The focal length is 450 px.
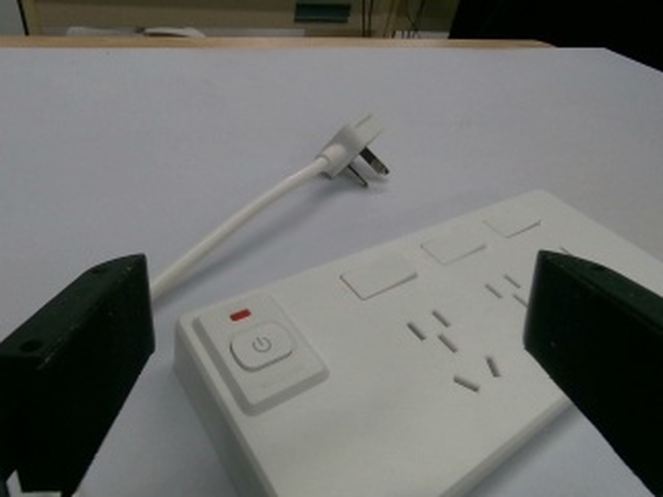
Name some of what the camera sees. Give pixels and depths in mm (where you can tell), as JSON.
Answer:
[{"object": "power strip", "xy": [429, 353], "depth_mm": 152}, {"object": "white plug", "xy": [359, 145], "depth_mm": 251}, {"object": "white cable", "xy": [235, 222]}, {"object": "small red indicator", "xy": [241, 315], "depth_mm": 146}, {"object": "square power button", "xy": [264, 346], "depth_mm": 137}]

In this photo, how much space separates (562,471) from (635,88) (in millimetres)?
547

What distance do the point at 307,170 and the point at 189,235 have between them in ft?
0.221

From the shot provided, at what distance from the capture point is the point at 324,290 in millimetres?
164

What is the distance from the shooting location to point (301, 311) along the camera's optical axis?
15.5cm

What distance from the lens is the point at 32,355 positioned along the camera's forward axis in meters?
0.059

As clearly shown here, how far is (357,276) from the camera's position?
173 millimetres

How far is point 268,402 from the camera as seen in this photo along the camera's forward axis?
0.125 metres

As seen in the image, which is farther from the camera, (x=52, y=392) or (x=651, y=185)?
(x=651, y=185)

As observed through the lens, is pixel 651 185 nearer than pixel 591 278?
No

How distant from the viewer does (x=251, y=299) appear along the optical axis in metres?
0.152

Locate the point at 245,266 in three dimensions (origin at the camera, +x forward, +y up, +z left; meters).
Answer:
(0.204, -0.008, 0.040)

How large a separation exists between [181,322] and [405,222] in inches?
5.84

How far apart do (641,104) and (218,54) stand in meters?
0.442

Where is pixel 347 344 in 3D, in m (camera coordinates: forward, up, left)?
(0.148, -0.032, -0.005)

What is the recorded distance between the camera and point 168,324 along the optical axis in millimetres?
171

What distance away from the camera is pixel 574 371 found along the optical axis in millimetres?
87

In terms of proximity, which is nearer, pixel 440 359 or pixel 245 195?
pixel 440 359
